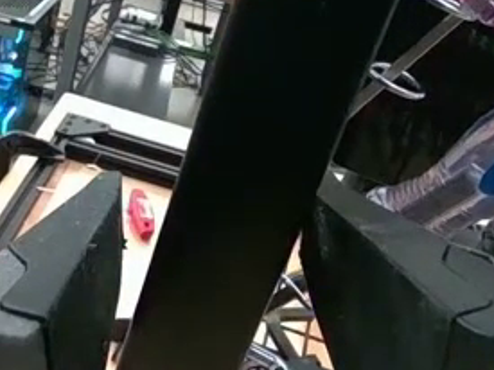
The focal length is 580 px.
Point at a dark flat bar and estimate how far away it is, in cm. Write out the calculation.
Location: (302, 61)
Opposite edges: (216, 58), (345, 112)
Apparent size = sqrt((345 - 216)**2 + (112 - 58)**2) = 140 px
Actual size ~ 2.0 cm
Distance from the camera = focal length * actual size / apparent size = 580 * 2.0 / 140 = 8.3 cm
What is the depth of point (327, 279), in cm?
9.0
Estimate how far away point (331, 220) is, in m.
0.088
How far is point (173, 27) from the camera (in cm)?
316.2
